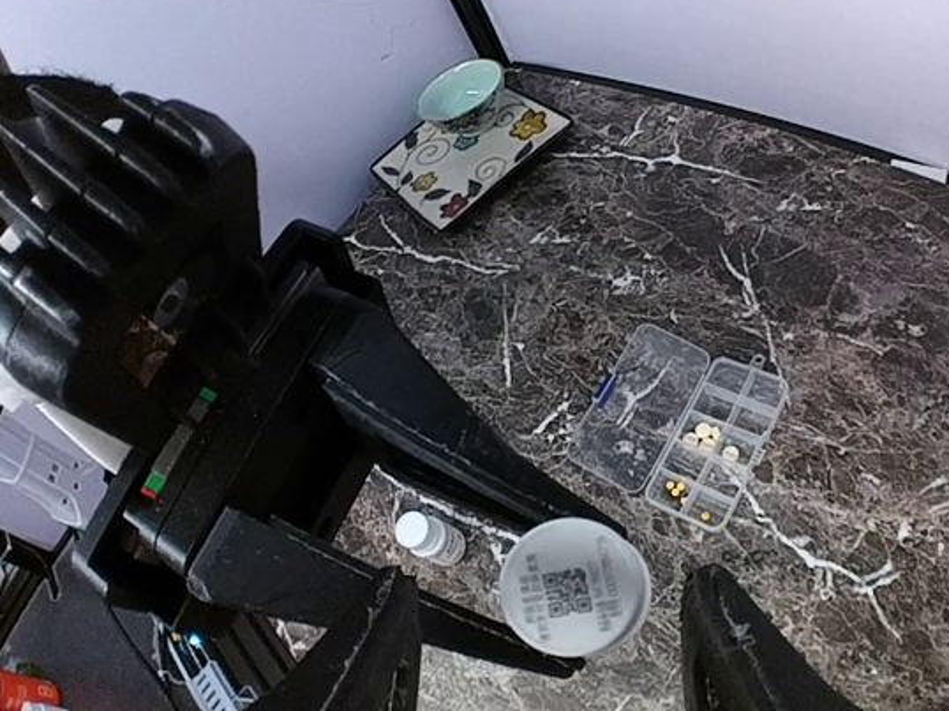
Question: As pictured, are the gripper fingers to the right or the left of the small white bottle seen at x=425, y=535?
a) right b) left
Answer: a) right

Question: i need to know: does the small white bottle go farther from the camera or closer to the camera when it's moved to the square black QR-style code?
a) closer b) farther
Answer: a) closer

